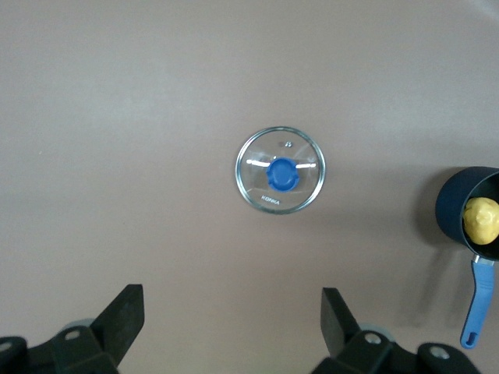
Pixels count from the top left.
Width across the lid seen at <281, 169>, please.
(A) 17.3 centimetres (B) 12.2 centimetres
A
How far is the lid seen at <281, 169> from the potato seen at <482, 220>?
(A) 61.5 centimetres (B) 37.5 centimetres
B
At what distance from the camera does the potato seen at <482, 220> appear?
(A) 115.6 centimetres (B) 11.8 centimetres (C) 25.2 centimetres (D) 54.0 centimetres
D
